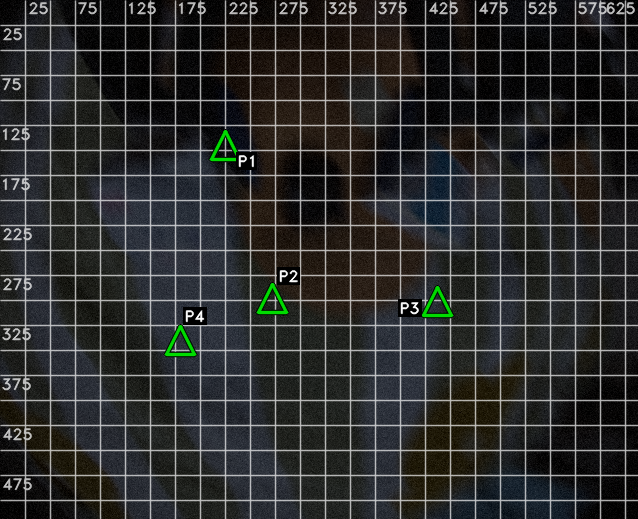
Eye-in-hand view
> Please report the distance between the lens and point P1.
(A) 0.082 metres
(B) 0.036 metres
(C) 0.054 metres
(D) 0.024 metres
A
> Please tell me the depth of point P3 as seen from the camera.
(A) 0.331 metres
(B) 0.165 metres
B
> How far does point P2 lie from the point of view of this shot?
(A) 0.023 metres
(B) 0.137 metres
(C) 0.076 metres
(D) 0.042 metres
B
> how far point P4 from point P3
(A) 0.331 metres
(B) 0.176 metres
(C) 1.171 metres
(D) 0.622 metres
B
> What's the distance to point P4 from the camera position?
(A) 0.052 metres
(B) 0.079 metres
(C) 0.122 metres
C
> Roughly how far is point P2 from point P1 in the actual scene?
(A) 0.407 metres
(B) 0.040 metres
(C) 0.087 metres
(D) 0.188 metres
C
